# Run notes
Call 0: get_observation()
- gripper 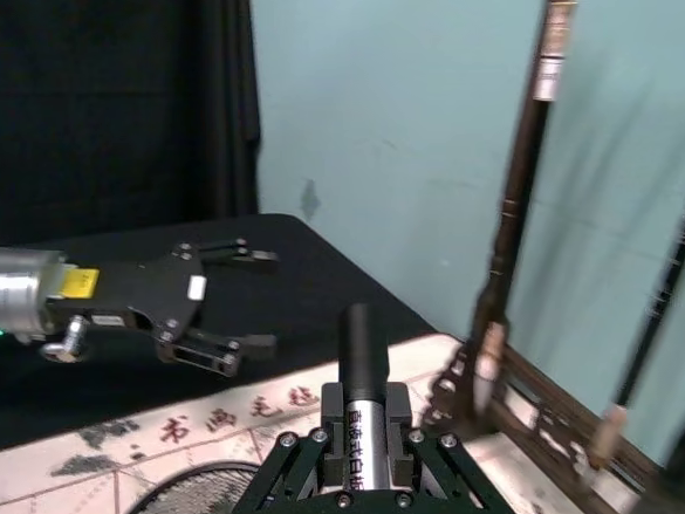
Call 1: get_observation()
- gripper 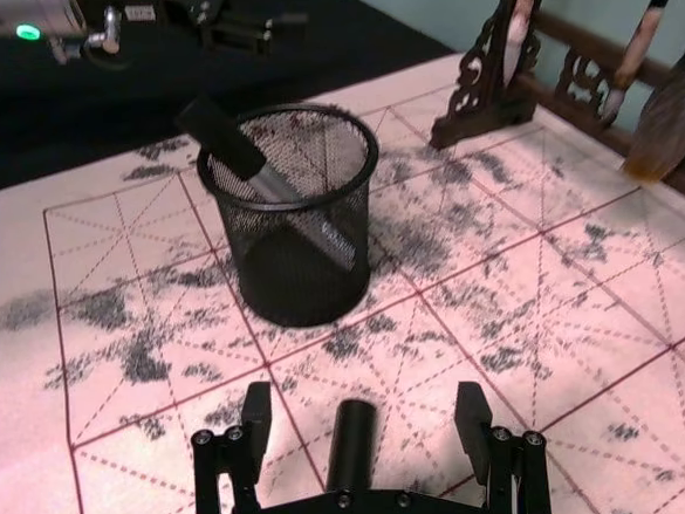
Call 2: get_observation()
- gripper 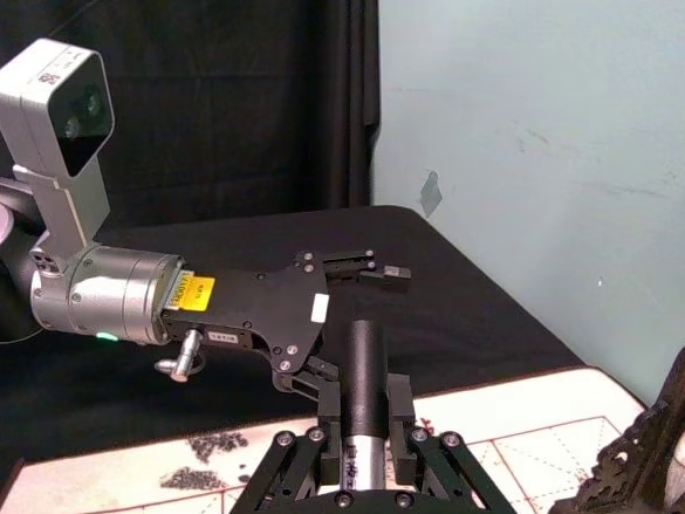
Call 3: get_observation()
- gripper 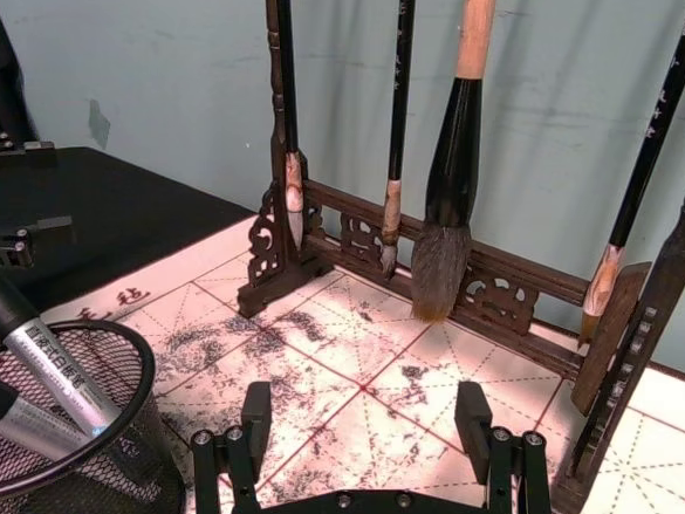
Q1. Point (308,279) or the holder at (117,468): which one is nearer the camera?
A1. the holder at (117,468)

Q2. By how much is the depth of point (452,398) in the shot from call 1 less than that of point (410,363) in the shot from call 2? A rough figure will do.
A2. 0.20 m

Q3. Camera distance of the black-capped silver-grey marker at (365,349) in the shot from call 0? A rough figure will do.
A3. 0.17 m

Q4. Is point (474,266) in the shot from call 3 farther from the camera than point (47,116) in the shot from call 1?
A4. no

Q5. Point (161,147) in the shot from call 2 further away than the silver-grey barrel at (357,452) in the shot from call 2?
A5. yes

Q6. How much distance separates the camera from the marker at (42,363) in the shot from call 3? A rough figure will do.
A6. 0.20 m

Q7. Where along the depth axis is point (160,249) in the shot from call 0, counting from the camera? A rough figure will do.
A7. 0.69 m

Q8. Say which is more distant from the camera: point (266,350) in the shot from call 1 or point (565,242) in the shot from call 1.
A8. point (565,242) in the shot from call 1

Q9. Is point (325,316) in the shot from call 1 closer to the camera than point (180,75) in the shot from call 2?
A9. yes

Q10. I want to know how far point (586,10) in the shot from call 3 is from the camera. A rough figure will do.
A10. 0.28 m

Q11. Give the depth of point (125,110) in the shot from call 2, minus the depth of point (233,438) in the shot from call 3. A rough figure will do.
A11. 0.69 m

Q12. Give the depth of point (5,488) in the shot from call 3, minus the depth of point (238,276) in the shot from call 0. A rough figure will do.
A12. -0.47 m

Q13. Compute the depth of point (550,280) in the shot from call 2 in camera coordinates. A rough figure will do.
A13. 0.49 m

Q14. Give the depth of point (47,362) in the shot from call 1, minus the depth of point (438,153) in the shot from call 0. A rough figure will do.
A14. -0.24 m

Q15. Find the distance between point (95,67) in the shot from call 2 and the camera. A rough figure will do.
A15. 0.19 m

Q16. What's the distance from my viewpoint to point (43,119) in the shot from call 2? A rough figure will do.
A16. 0.17 m

